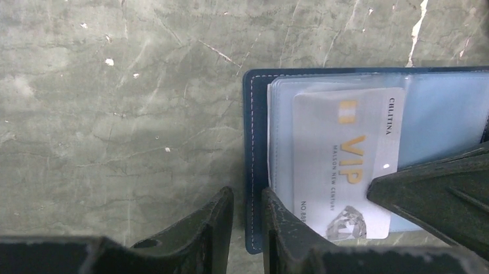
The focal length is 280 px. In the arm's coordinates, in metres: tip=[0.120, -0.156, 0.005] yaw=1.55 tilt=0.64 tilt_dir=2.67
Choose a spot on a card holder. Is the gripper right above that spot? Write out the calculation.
Card holder: at (449, 91)
Where the gripper would land: (244, 189)
Gap right in the picture ≈ 0.114 m
Gap up in the picture ≈ 0.051 m
Picture right, in the arm's axes = (cos(yaw), sin(yaw)) = (cos(1.55), sin(1.55)) = (0.021, 1.000)
Picture up, in the arm's axes = (-sin(yaw), cos(yaw)) = (-1.000, 0.021)
Move = gap right × picture right + gap up × picture up = 0.114 × (0.021, 1.000) + 0.051 × (-1.000, 0.021) = (-0.049, 0.115) m
Goal = tip + move = (0.120, -0.156) + (-0.049, 0.115) = (0.071, -0.041) m
Length of the move = √((-0.049)² + 0.115²) = 0.125 m
Lined up (within 0.02 m)? 0.125 ≥ 0.02, so no
